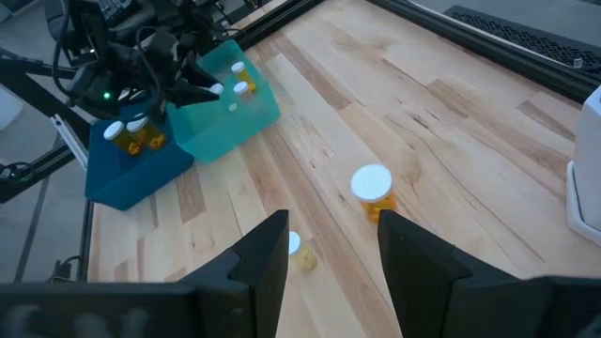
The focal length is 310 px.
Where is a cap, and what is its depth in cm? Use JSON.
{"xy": [372, 177], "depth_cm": 33.7}
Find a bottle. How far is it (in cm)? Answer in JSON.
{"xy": [117, 135], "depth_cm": 61.7}
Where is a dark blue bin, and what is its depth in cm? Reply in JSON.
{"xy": [124, 176], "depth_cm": 51.0}
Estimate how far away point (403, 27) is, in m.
0.588
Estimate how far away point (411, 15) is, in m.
0.583
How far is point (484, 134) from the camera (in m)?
0.393
